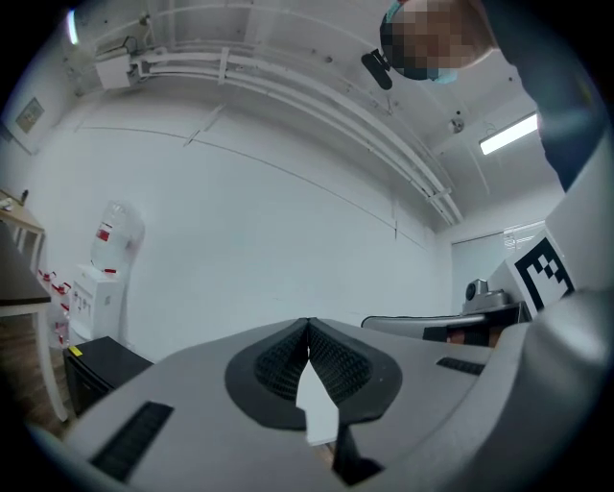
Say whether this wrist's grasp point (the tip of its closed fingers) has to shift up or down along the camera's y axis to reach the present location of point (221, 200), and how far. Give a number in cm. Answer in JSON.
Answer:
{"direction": "up", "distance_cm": 39.8}

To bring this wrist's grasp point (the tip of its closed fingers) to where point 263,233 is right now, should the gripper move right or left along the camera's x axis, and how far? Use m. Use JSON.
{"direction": "left", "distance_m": 0.336}

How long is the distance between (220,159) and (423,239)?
277.8 centimetres

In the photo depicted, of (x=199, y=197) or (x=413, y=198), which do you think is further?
(x=413, y=198)

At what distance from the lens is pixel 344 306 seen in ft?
3.87

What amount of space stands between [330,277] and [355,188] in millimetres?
1020

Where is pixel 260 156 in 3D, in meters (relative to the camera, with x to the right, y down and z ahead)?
(-0.425, -0.814, 1.147)

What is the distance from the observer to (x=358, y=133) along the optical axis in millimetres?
1196

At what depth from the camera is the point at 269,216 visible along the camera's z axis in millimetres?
1082

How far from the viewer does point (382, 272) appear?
142.1cm

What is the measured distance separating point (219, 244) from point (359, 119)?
1708 millimetres

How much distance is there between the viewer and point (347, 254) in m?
1.29

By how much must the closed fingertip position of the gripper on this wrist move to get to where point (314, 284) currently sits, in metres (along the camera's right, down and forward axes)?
(0.043, 0.250, 1.005)

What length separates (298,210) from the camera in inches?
46.76

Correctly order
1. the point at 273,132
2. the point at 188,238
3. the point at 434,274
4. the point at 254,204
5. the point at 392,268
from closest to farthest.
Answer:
the point at 188,238 < the point at 254,204 < the point at 273,132 < the point at 392,268 < the point at 434,274

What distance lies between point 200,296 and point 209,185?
31.93 inches

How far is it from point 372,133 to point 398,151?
0.36 meters

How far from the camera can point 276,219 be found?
1.10 m

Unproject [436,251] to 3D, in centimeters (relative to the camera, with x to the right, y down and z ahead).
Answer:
(225.2, 8.4, 203.2)

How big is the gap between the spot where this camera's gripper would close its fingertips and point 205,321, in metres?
1.06

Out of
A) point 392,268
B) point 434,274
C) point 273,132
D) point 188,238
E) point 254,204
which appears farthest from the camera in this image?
point 434,274

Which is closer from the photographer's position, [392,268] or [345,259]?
[345,259]

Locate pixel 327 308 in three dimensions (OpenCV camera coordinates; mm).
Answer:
(162, 509, 1118)

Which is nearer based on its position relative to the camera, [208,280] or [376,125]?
[208,280]

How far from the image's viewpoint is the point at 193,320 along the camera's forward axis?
2.468ft

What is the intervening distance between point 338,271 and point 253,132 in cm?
157.2

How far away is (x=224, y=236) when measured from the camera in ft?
3.07
